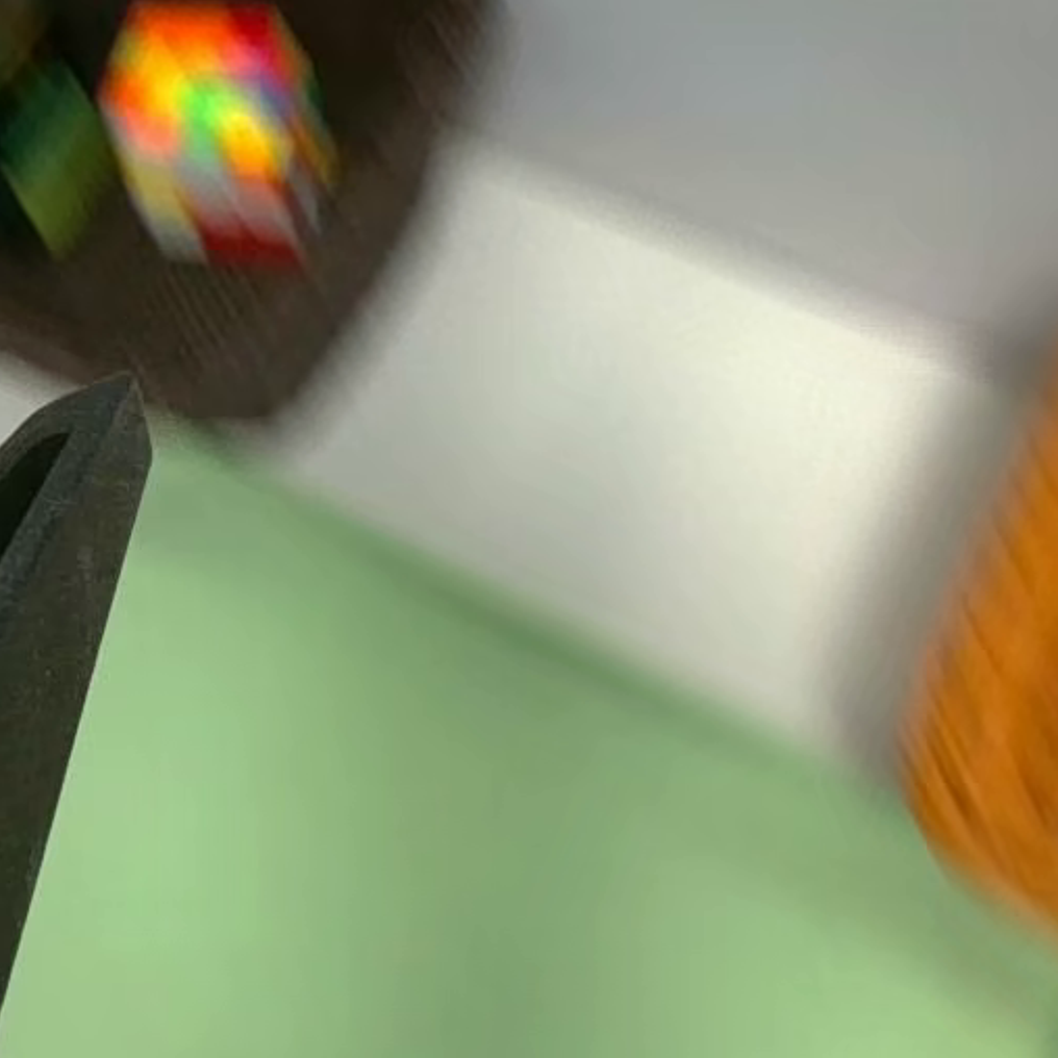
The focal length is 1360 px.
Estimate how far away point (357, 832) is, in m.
0.424
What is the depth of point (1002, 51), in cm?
38.5
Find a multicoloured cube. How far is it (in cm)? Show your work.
Location: (207, 84)
Edge pixels: (217, 1), (217, 261)
Span in pixels = 261 - 1 = 260 px
Real span ~ 9.9 cm
Distance = focal length * real span / span in pixels = 1360 * 9.9 / 260 = 51.8 cm
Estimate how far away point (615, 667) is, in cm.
44.2
